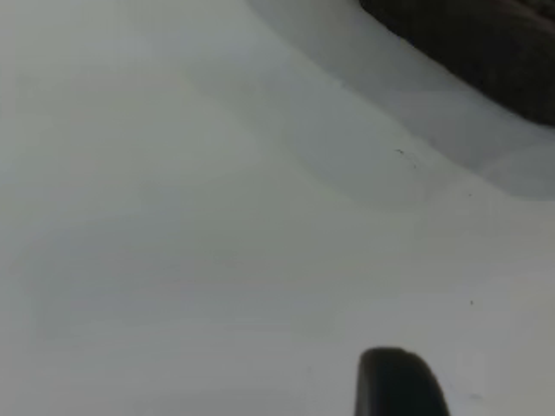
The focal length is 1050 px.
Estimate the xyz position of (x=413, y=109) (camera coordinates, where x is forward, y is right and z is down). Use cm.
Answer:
(49.4, 6.3, -4.6)

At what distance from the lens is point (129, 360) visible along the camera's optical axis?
0.435 m

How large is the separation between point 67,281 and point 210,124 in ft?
0.326

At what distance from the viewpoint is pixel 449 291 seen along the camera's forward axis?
1.493 ft

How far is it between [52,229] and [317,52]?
0.153 meters

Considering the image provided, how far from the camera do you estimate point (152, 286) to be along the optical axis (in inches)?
17.68

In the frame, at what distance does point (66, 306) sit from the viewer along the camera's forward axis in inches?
17.43

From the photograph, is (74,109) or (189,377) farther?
(74,109)

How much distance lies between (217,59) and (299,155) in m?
0.065

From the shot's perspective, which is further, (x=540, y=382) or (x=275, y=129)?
(x=275, y=129)

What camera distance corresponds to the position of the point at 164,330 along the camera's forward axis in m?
0.441

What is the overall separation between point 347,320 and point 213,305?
5.7cm

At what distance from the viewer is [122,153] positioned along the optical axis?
0.477 m

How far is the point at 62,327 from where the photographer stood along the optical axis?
0.439 metres

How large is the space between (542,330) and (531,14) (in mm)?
134

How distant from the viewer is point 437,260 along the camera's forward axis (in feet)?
1.513

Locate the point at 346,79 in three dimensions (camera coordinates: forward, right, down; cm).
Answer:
(50.0, 3.2, -6.1)

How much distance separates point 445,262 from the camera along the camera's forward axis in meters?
0.461

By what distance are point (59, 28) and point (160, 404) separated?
0.637 ft

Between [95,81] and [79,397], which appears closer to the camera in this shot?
[79,397]

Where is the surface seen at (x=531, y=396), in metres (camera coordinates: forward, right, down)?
(0.437, 0.101, 0.076)
